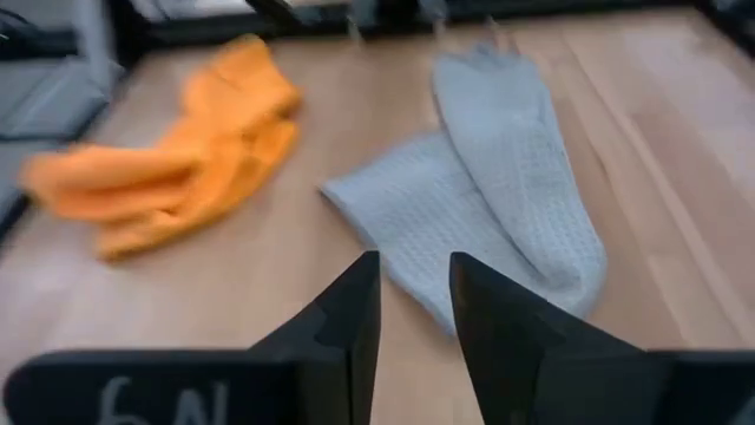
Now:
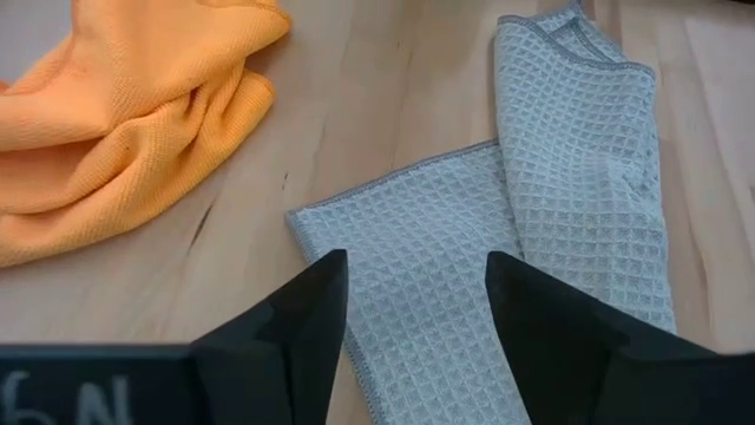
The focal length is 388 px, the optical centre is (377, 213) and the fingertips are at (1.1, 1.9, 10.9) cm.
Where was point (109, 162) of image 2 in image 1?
[209, 178]
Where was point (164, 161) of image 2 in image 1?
[240, 173]
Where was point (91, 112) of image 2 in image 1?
[196, 152]
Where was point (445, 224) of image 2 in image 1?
[420, 172]
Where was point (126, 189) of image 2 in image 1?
[221, 190]
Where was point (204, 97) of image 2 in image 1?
[258, 138]
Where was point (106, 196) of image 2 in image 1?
[210, 196]
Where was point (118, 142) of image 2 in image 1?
[213, 166]
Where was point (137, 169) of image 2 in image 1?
[225, 179]
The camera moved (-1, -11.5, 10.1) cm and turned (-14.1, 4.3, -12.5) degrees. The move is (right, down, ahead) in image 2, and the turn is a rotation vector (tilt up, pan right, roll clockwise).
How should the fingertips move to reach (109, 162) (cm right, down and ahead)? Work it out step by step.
In image 1: (209, 178)
Lens distortion: small
With the camera's turn undone = (209, 178) rotated by (14.1, -4.3, 12.5) degrees = (184, 31)
Disparity in y = 31 − 162 = -131 px
Pixels from centre = 31 − 213 = -182 px
Depth = (focal length × move down − pixels from centre × move ahead) ÷ disparity = (388 × (-11.5) − (-182) × 10.1) ÷ (-131) = (-4462 − (-1838.2)) ÷ (-131) = -2623.8 ÷ (-131) = 20.0 cm
Right of the camera ≈ -14.0 cm
Down from the camera ≈ -2.7 cm
From the fingertips = (right, down, depth) − fingertips = (-14.0, -2.7, 20.0) − (1.1, 1.9, 10.9) = (-15.1, -4.6, 9.1) cm
If I closed now, would that point be between the fingertips? no
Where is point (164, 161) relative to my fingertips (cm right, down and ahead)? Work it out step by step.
In image 1: (240, 173)
Lens distortion: small
With the camera's turn undone = (240, 173) rotated by (14.1, -4.3, 12.5) degrees = (220, 34)
Disparity in y = 34 − 161 = -127 px
Pixels from centre = 34 − 213 = -179 px
Depth = (focal length × move down − pixels from centre × move ahead) ÷ disparity = (388 × (-11.5) − (-179) × 10.1) ÷ (-127) = (-4462 − (-1807.9)) ÷ (-127) = -2654.1 ÷ (-127) = 20.9 cm
Right of the camera = (x − centre x) × depth ÷ focal length = (164 − 377) × 20.9 ÷ 388 = -11.5 cm
Down from the camera = (y − centre y) × depth ÷ focal length = (161 − 213) × 20.9 ÷ 388 = -2.8 cm
From the fingertips = (right, down, depth) − fingertips = (-11.5, -2.8, 20.9) − (1.1, 1.9, 10.9) = (-12.6, -4.7, 10.0) cm
If I closed now, would that point be between the fingertips? no
